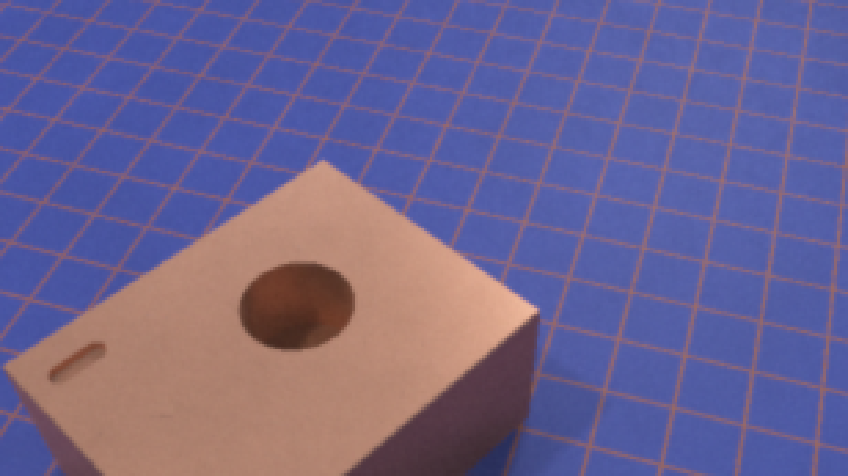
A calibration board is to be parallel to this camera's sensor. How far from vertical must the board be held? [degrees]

46

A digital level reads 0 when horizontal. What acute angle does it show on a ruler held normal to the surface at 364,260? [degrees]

90

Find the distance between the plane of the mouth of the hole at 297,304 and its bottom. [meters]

0.031

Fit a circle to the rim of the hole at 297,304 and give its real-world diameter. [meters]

0.036

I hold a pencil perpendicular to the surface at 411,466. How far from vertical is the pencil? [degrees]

90

